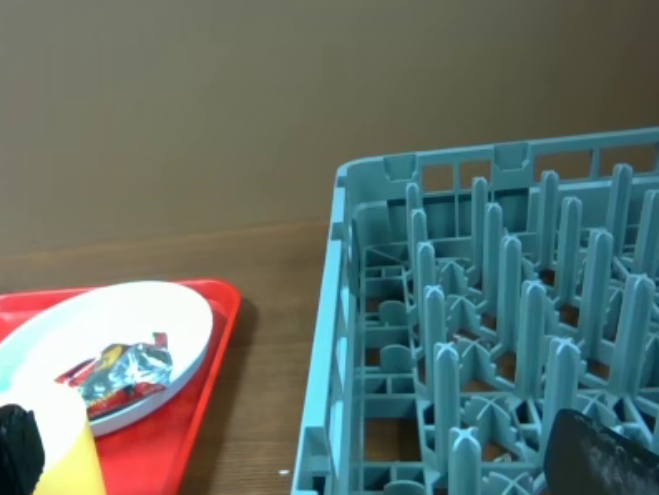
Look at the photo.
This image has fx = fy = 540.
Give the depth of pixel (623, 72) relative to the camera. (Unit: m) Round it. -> It's roughly 0.56m from the lens.
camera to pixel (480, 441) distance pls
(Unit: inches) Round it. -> I'd say 12in.
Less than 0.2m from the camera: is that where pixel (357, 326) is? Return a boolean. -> False
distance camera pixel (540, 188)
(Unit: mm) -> Close to 447mm.
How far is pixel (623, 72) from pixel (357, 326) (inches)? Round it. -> It comes to 16in.
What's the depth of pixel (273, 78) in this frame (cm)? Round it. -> It's roughly 56cm from the lens.
